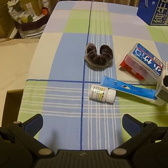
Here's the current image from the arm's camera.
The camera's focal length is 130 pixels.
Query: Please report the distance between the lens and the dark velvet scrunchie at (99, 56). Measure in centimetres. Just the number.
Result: 25.8
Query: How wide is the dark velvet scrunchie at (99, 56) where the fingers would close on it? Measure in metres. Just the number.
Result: 0.061
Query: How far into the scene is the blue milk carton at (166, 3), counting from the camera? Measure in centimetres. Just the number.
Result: 32.4
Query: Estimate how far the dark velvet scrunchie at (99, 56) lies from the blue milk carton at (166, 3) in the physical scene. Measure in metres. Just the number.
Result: 0.374
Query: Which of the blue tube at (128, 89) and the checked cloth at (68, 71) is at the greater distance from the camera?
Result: checked cloth
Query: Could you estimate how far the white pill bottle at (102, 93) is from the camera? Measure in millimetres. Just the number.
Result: 226
